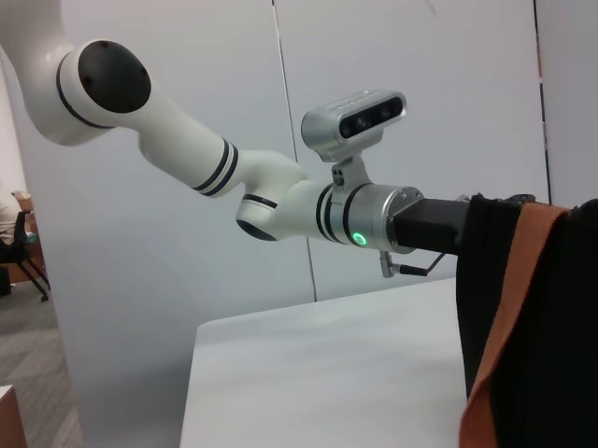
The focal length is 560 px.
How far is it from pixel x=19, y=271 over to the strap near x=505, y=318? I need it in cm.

546.4 centimetres

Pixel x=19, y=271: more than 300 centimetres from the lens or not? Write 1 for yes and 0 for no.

1

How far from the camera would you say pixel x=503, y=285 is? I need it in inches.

11.9 inches

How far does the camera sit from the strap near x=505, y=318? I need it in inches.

11.7 inches

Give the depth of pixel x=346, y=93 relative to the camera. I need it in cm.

86.9 centimetres

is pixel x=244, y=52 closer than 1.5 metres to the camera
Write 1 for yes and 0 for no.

1

